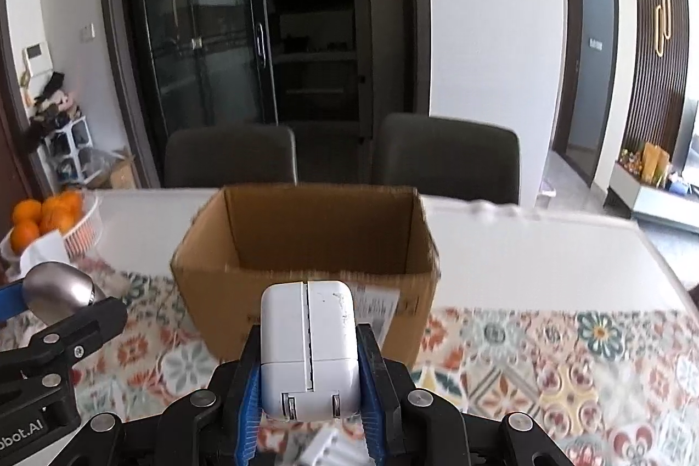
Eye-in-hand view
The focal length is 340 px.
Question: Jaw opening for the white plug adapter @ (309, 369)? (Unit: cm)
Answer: 3 centimeters

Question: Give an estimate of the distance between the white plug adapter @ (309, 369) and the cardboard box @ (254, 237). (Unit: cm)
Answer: 36 centimeters

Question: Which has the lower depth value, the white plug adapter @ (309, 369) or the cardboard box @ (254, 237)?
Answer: the white plug adapter

